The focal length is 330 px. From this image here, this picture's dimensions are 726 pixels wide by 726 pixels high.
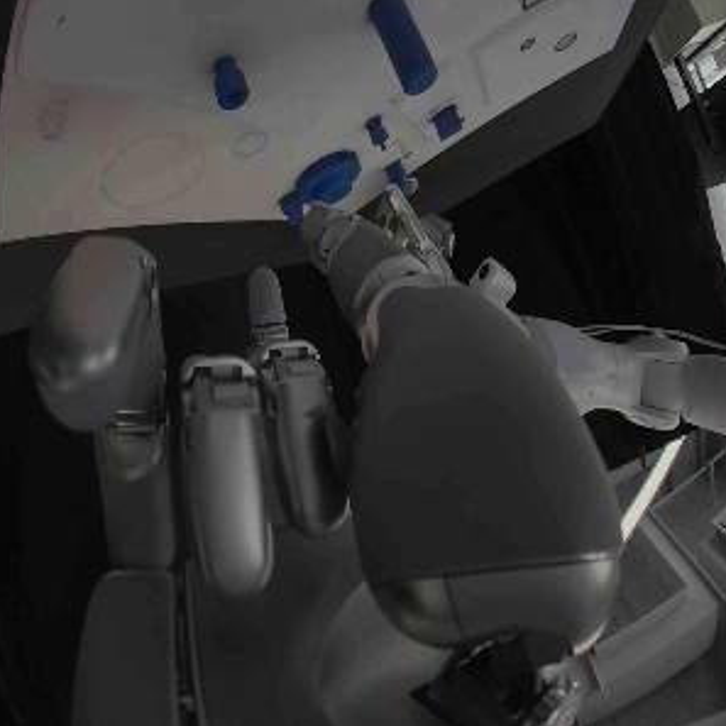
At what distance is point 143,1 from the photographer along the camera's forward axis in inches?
2.35

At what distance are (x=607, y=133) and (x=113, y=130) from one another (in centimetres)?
165.2

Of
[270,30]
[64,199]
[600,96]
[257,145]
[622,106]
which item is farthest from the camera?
[622,106]

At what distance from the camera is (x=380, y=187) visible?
1.243 ft

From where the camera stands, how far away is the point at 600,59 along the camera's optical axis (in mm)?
254

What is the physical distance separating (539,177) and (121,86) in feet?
4.917

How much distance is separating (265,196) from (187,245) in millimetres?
86

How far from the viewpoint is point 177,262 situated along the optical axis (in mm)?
295

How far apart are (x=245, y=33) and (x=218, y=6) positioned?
1.7 cm

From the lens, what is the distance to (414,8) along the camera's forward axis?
114 millimetres

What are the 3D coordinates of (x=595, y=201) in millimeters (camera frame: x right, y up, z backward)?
(1000, 529, -1125)

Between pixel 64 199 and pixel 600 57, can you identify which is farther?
pixel 600 57

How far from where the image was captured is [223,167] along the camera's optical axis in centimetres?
19.0

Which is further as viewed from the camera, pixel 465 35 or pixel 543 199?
pixel 543 199

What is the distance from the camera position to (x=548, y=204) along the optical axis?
1.200 m

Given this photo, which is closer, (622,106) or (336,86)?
(336,86)

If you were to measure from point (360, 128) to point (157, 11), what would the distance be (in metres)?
0.186

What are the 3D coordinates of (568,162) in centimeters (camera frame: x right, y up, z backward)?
(88.8, 66.7, -113.3)

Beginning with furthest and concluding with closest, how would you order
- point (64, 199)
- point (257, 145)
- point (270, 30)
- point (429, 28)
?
1. point (257, 145)
2. point (429, 28)
3. point (64, 199)
4. point (270, 30)

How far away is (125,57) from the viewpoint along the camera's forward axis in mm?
73

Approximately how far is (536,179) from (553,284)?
1.210 ft

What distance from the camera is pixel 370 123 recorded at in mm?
223

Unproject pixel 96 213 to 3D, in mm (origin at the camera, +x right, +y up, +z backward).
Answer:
(-163, 70, -151)
